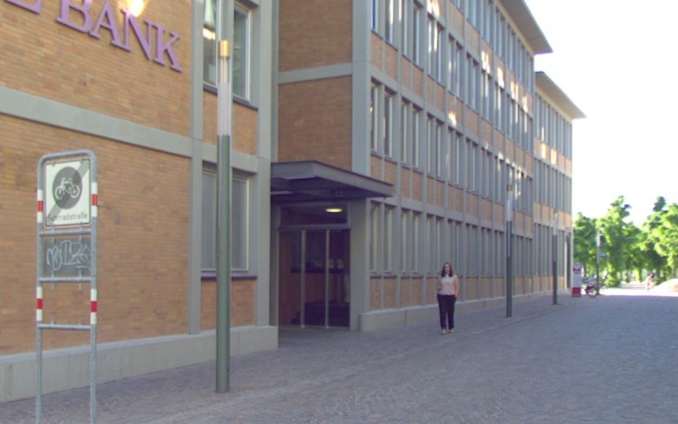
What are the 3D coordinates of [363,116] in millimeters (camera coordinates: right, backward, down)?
(599, -19711, -2402)

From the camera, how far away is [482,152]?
31.9 meters

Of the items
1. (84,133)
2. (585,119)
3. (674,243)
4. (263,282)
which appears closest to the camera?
(84,133)

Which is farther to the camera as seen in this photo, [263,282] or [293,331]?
[293,331]

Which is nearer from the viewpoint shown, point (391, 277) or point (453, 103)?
point (391, 277)

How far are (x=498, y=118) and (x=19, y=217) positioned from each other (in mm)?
28402

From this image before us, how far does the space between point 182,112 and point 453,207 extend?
54.7 feet

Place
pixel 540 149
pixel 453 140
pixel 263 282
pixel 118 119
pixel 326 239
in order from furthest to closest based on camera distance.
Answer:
pixel 540 149
pixel 453 140
pixel 326 239
pixel 263 282
pixel 118 119

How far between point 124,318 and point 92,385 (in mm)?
1297

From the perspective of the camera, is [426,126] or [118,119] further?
[426,126]

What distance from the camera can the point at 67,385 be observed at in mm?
9346

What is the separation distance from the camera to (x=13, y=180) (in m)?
8.96

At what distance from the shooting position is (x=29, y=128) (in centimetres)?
927

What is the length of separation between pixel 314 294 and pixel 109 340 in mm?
12370

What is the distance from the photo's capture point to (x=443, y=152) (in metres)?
26.5

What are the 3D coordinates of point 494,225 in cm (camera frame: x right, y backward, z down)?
(663, -3307, 58)

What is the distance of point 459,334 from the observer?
19.8 metres

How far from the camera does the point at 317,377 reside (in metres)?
11.3

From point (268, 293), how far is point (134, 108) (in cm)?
497

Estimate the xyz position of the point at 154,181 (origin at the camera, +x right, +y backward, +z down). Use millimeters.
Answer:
(-2896, -11576, -464)

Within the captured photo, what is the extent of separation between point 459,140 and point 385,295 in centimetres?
979

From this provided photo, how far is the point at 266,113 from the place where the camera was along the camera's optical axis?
1489 cm

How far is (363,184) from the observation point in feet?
56.1
